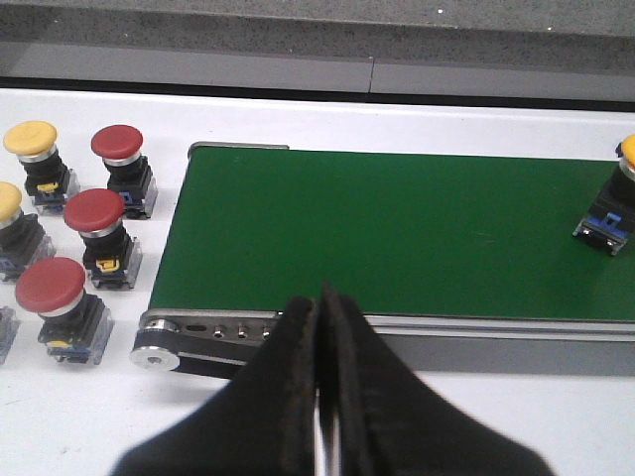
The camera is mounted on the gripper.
Question: Find the distance between point x=419, y=152 and the camera. Give it in millimeters.
Answer: 501 mm

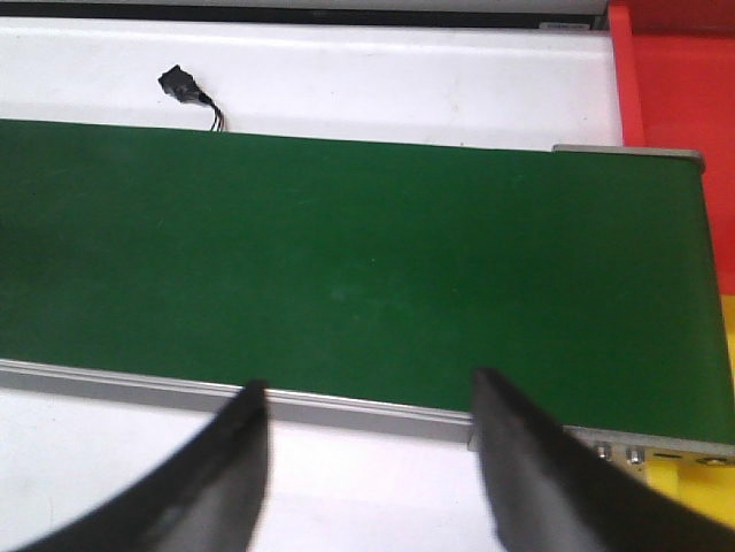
Question: Find the distance between point x=217, y=79 and the camera. Give it in millimeters.
Answer: 450 mm

